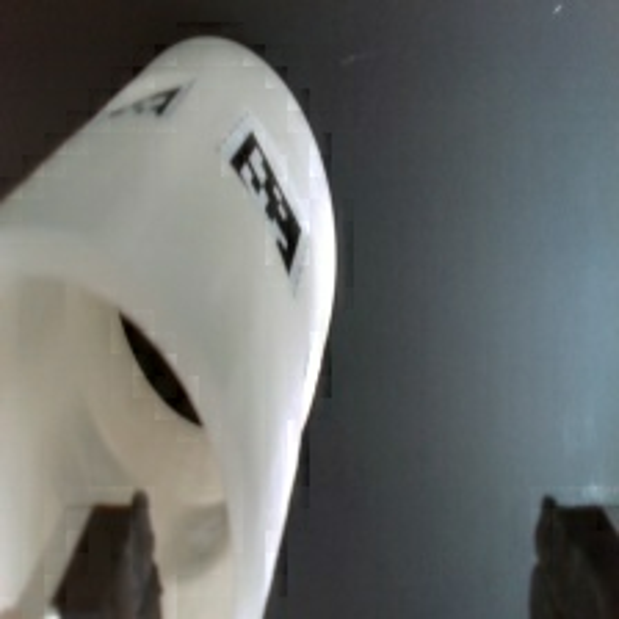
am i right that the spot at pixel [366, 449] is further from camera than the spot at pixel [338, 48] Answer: Yep
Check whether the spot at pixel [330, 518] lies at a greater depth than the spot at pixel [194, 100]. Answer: Yep
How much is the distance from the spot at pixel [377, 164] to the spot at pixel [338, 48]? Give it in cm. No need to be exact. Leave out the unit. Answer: 3
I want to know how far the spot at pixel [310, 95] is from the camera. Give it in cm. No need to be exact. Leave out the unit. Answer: 15
